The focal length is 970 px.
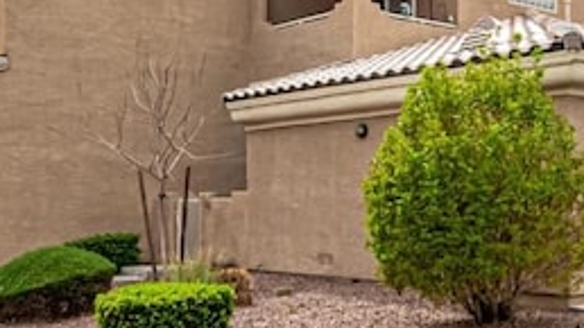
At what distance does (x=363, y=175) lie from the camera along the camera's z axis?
1538cm

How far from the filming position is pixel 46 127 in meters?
18.5

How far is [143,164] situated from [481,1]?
806cm

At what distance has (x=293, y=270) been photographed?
54.9 ft

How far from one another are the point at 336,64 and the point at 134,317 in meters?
9.56

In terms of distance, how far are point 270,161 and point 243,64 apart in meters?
4.47

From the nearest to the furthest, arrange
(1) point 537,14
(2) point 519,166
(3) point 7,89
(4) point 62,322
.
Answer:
(2) point 519,166
(4) point 62,322
(3) point 7,89
(1) point 537,14

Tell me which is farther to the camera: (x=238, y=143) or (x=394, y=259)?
(x=238, y=143)

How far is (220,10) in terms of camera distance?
2113cm

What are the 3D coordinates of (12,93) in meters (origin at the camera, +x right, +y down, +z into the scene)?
(-4.96, -1.26, 18.16)

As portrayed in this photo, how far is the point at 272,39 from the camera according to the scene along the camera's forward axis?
69.1ft

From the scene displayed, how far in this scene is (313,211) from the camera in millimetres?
16411

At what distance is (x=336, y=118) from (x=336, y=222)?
1.70 metres

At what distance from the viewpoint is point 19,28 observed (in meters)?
18.2

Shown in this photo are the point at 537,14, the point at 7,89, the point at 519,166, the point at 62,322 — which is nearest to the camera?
the point at 519,166

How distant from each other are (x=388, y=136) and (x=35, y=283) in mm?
5602

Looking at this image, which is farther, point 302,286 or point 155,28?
point 155,28

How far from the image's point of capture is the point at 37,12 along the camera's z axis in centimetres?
1846

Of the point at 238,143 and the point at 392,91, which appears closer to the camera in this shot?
the point at 392,91

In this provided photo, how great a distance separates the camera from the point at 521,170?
404 inches

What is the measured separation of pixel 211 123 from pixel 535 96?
11.3 meters

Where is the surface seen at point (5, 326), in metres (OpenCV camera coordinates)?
(-3.85, 2.21, 13.82)

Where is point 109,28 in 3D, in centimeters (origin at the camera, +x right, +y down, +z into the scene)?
(-349, -263, 1935)
